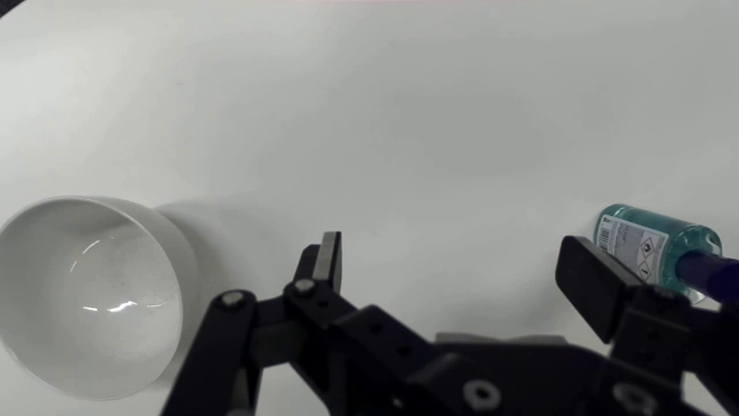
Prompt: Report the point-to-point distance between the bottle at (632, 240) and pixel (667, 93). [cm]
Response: ~12.4 cm.

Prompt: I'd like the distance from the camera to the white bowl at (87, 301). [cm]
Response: ~34.2 cm.

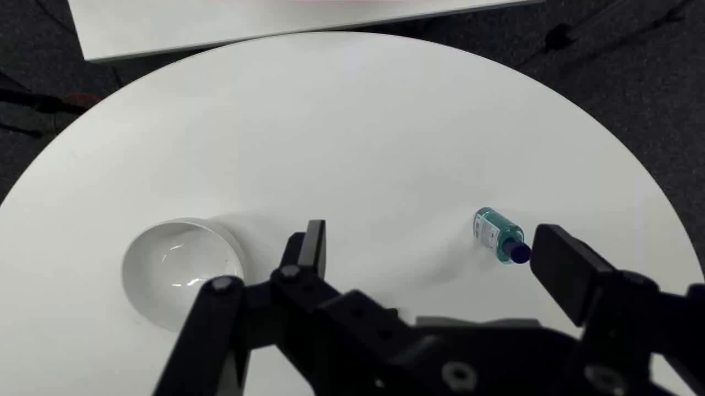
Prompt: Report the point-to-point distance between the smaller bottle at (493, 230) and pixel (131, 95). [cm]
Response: ~49.6 cm.

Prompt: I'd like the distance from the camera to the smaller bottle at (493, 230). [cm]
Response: ~45.9 cm.

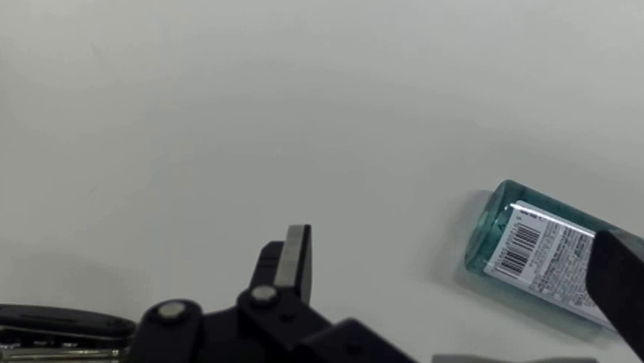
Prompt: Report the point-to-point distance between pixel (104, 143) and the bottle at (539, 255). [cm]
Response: ~23.7 cm.

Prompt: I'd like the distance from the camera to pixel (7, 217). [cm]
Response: ~29.5 cm.

